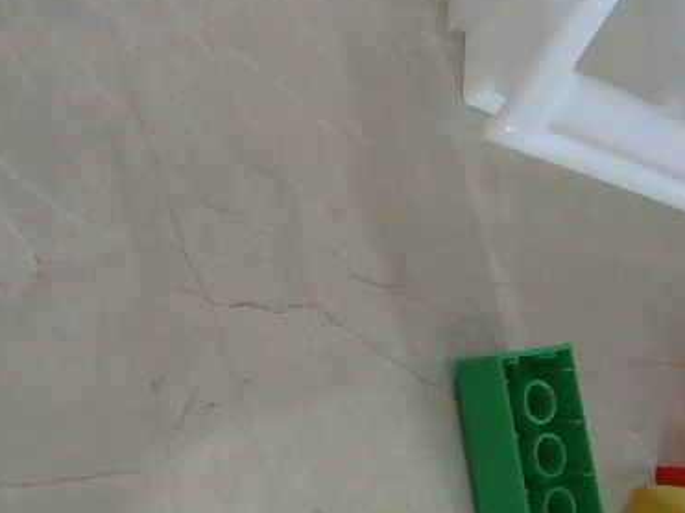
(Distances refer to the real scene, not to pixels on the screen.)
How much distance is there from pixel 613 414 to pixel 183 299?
170 mm

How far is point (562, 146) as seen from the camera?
24.2cm

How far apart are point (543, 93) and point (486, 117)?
0.048 metres

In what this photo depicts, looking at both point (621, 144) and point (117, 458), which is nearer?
point (117, 458)

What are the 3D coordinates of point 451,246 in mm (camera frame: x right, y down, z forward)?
(36, -3, 252)

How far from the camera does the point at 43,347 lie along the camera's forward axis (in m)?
0.173

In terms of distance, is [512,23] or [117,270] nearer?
[117,270]

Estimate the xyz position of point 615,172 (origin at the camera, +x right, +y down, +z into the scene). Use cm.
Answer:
(9.1, -2.8, 25.7)

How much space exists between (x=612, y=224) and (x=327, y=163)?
130mm

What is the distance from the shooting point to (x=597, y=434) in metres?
0.271

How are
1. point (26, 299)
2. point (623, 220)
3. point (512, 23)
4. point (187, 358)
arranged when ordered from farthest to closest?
1. point (623, 220)
2. point (512, 23)
3. point (187, 358)
4. point (26, 299)

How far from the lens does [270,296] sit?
0.211m

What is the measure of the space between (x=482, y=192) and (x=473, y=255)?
24 mm

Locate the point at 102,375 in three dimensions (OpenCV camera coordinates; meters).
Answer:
(-0.061, 0.031, 0.180)

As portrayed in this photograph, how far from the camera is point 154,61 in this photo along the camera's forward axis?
205 millimetres

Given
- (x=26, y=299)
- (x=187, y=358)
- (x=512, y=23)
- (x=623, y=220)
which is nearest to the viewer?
(x=26, y=299)

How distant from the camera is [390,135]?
0.810 ft

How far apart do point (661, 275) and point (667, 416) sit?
5.6cm

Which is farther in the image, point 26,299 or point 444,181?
point 444,181

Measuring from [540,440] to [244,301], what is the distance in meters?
0.098

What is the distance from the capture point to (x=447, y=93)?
265 millimetres

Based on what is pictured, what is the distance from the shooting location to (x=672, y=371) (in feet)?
0.985

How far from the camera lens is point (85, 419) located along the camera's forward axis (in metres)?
0.175
